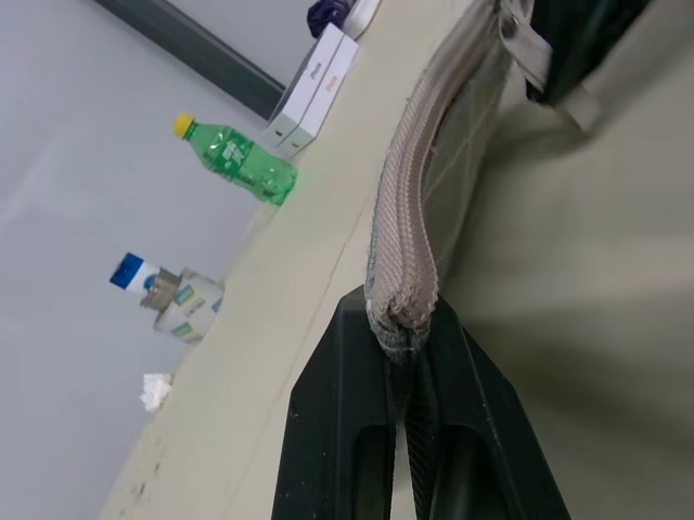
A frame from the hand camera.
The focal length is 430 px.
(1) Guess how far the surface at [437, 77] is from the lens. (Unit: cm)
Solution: approximately 10.0cm
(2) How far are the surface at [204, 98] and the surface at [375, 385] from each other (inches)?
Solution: approximately 37.7in
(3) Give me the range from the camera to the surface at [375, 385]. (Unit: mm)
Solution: approximately 62mm
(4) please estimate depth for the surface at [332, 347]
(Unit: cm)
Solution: approximately 6.9cm
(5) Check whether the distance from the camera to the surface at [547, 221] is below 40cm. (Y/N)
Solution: Y
